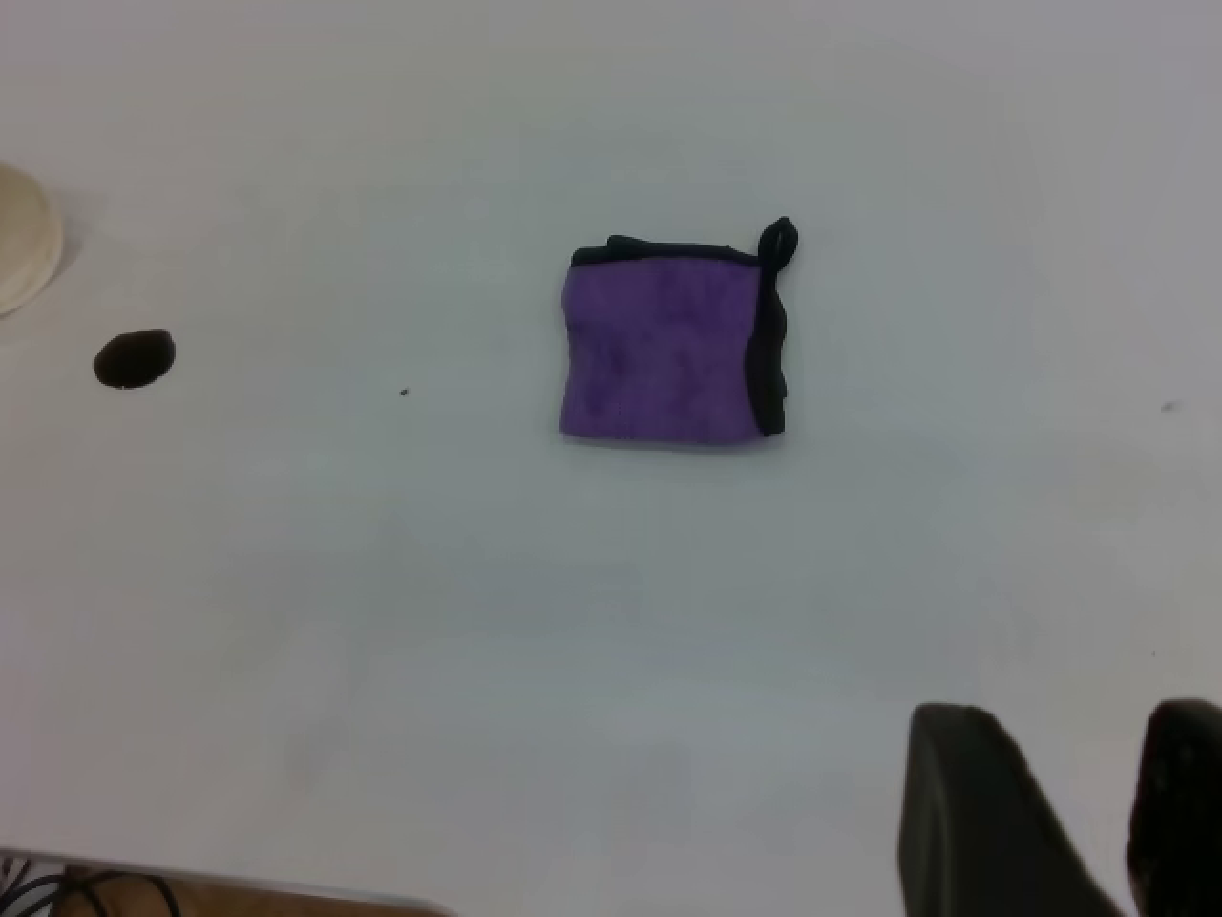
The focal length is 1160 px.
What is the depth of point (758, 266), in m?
0.61
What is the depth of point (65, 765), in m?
0.51
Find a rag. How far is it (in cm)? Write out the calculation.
Position in the image: (674, 346)
Endpoints: (565, 328), (785, 332)
Size in the image = sqrt((785 - 565)^2 + (332 - 328)^2) = 220 px
True size ≈ 11.2 cm
Depth = focal length * true size / size in the image = 1160 * 11.2 / 220 = 59.1 cm
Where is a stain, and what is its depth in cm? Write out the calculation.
Position in the image: (132, 358)
Endpoints: (94, 359), (174, 359)
Size in the image = 174 - 94 = 80 px
True size ≈ 4.4 cm
Depth = focal length * true size / size in the image = 1160 * 4.4 / 80 = 63.8 cm
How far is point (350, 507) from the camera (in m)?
0.56
